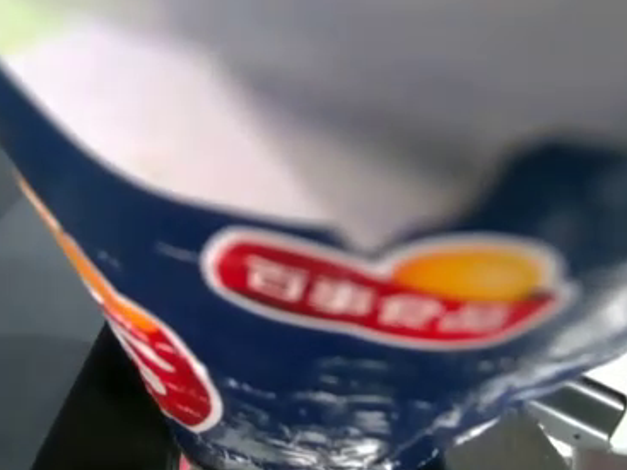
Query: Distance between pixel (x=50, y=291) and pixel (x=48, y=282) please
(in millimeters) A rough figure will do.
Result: My estimate is 6 millimeters.
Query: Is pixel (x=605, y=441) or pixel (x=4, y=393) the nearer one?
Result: I'd say pixel (x=4, y=393).
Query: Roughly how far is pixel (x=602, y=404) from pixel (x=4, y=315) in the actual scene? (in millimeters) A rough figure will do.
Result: 438 millimeters or so.
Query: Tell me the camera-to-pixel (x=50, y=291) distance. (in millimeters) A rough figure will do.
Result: It's about 276 millimeters away.
